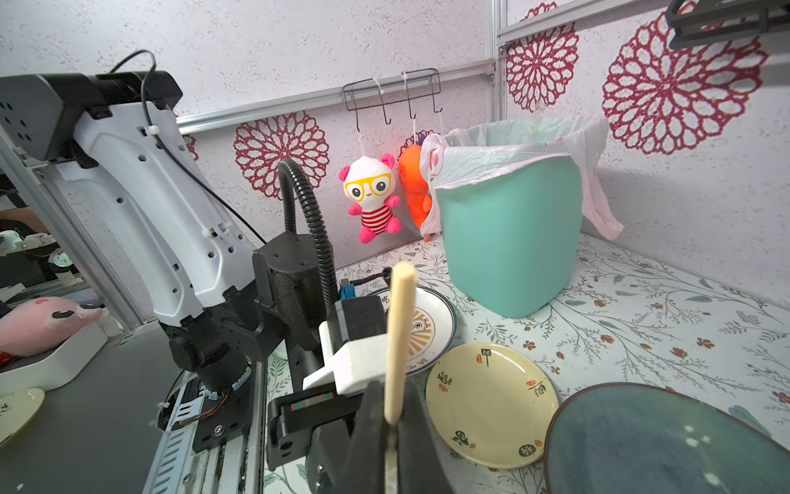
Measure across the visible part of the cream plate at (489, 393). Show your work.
True size ≈ 14.6 cm
Edge pixels: (471, 460), (508, 347)
Apparent size = sqrt((508 - 471)^2 + (460 - 347)^2) = 119 px
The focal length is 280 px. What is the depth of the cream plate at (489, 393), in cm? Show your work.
Distance from the camera = focal length * true size / apparent size = 280 * 14.6 / 119 = 34.4 cm
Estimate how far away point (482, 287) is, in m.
0.468
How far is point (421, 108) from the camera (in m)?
0.702
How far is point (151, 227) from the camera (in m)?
0.321
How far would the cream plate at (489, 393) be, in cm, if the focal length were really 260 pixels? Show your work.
Distance from the camera = focal length * true size / apparent size = 260 * 14.6 / 119 = 31.9 cm
